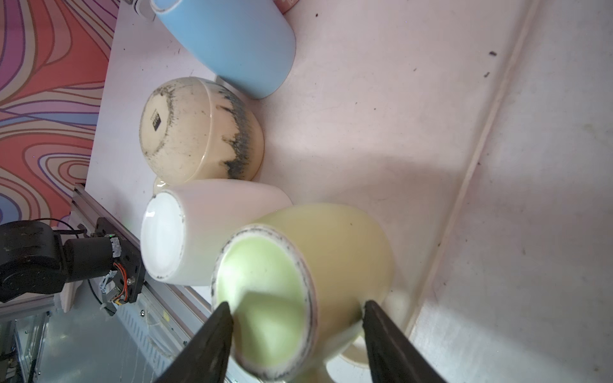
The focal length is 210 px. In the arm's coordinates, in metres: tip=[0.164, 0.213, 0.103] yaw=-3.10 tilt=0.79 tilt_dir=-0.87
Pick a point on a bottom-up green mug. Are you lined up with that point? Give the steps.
Bottom-up green mug: at (305, 264)
Where the gripper would land if lowered straight down: (291, 313)
Offset right in the image ≈ 0.016 m
Offset up in the image ≈ 0.023 m
Image right, in the arm's axes = (cos(yaw), sin(yaw)) = (cos(-3.10), sin(-3.10)) = (-0.999, -0.042)
Image up, in the arm's axes = (-sin(yaw), cos(yaw)) = (0.042, -0.999)
Move = offset right · image right + offset up · image up = 0.016 · (-0.999, -0.042) + 0.023 · (0.042, -0.999) = (-0.015, -0.024) m
Target = tip + move = (0.164, 0.213) + (-0.015, -0.024) = (0.149, 0.189) m
Length of the move = √((-0.015)² + (-0.024)²) = 0.028 m
Lined up (within 0.02 m)? 0.028 ≥ 0.02, so no
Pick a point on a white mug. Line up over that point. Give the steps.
White mug: at (194, 213)
Where the gripper would land if lowered straight down: (291, 313)
Offset right in the image ≈ -0.064 m
Offset up in the image ≈ 0.042 m
Image right, in the arm's axes = (cos(yaw), sin(yaw)) = (cos(-3.10), sin(-3.10)) = (-0.999, -0.042)
Image up, in the arm's axes = (-sin(yaw), cos(yaw)) = (0.042, -0.999)
Move = offset right · image right + offset up · image up = -0.064 · (-0.999, -0.042) + 0.042 · (0.042, -0.999) = (0.066, -0.039) m
Target = tip + move = (0.164, 0.213) + (0.066, -0.039) = (0.230, 0.174) m
Length of the move = √(0.066² + (-0.039)²) = 0.077 m
Lined up already (within 0.02 m)? 0.077 ≥ 0.02, so no
